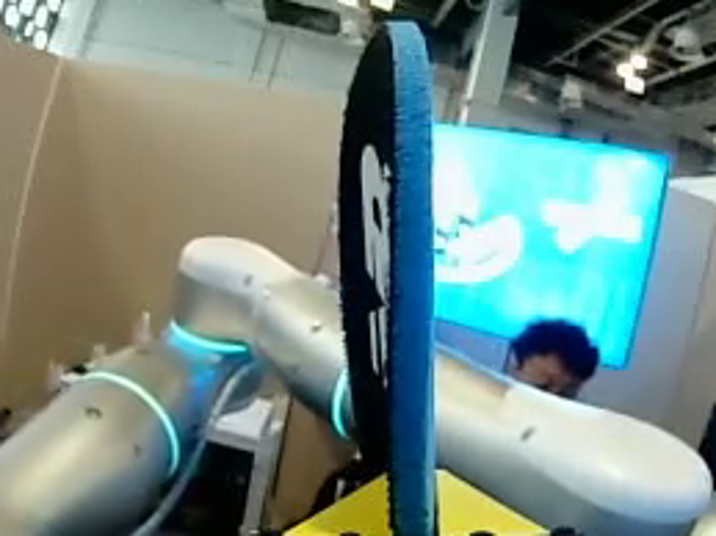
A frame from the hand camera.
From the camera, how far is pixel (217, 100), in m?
2.39 m
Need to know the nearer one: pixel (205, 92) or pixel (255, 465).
Pixel (255, 465)
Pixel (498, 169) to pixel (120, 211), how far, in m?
1.64 m
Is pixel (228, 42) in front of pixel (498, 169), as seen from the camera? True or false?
False
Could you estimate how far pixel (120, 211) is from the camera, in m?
2.45 m
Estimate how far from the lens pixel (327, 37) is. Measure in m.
7.16 m
